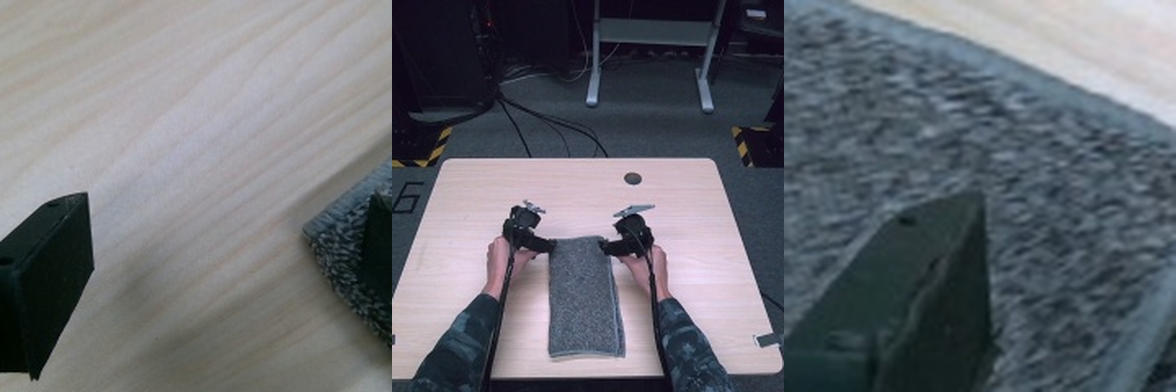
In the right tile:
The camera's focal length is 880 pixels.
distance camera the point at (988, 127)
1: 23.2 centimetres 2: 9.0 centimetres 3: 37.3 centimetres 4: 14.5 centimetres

4

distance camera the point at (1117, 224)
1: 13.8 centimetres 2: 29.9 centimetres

1

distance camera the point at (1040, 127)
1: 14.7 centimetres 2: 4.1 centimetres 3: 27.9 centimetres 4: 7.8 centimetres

1

